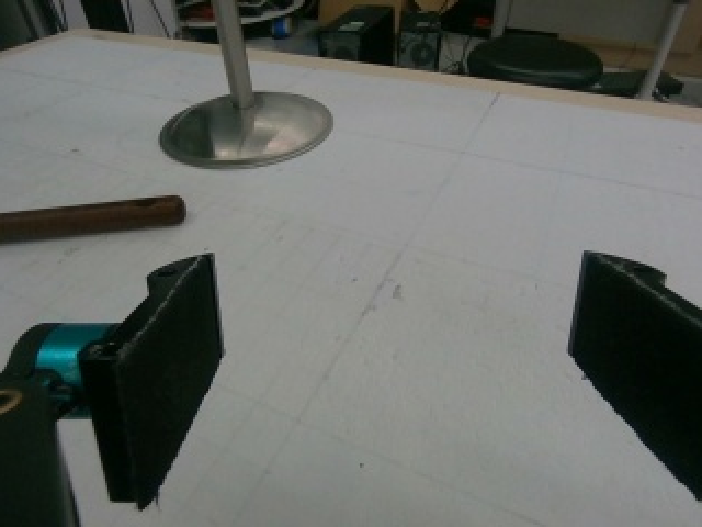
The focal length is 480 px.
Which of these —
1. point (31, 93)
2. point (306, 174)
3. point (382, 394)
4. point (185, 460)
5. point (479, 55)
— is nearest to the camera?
point (185, 460)

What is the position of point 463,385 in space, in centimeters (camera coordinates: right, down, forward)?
(4.9, 5.3, 20.8)

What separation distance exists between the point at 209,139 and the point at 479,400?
29.1 centimetres

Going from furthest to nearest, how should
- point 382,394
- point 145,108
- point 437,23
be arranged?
1. point 437,23
2. point 145,108
3. point 382,394

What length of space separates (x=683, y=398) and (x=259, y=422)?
158 mm

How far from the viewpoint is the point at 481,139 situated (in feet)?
1.258

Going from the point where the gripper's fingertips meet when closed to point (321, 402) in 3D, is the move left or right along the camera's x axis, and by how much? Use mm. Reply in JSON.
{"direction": "left", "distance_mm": 20}

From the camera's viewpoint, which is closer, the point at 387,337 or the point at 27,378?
the point at 27,378

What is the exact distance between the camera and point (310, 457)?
0.184 metres

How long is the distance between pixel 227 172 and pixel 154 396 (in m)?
0.304

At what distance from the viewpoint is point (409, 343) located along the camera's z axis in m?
0.226

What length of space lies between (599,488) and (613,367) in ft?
0.356

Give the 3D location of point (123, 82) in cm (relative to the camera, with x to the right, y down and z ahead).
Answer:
(-24.6, -19.6, 51.1)

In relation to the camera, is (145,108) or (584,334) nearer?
(584,334)

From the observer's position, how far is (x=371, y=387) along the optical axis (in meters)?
0.208

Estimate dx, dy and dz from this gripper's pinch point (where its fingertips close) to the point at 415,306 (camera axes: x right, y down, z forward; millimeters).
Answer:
(25, 15, 132)

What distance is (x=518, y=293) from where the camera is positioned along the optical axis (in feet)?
0.820

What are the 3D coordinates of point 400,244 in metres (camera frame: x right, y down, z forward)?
(0.029, -0.011, 0.283)

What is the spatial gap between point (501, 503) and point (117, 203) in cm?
26.8

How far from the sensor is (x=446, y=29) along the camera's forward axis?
261.7cm

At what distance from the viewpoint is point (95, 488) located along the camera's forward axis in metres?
0.177

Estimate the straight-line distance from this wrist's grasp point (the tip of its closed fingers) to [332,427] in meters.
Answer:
0.103

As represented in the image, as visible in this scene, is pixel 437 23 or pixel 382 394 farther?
pixel 437 23

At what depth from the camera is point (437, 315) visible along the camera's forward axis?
0.240m

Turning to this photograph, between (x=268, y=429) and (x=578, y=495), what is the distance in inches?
4.67

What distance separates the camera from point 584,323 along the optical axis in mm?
105

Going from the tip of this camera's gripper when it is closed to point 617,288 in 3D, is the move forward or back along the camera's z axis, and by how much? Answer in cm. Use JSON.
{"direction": "back", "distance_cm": 2.2}
